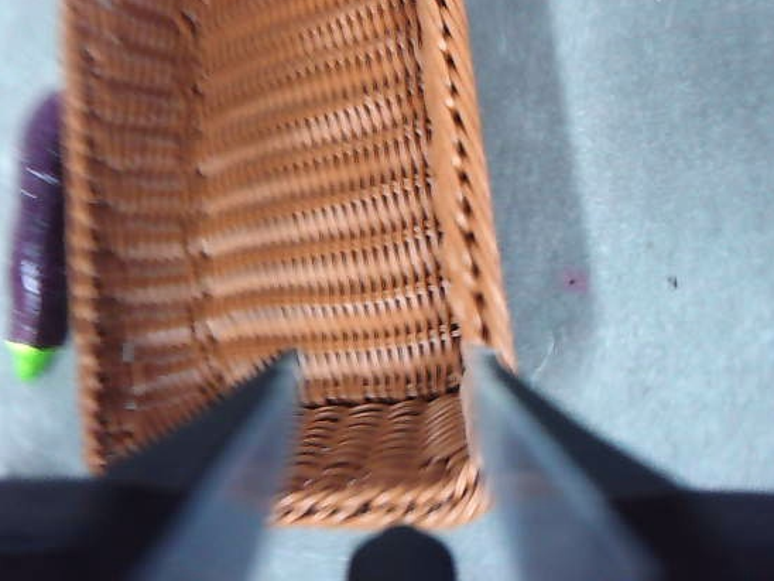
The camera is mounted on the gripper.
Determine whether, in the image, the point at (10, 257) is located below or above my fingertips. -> Above.
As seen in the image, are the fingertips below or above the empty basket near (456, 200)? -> Below.
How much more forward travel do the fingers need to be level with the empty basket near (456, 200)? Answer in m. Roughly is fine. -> Approx. 0.08m.
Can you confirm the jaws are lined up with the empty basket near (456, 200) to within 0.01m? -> Nope.
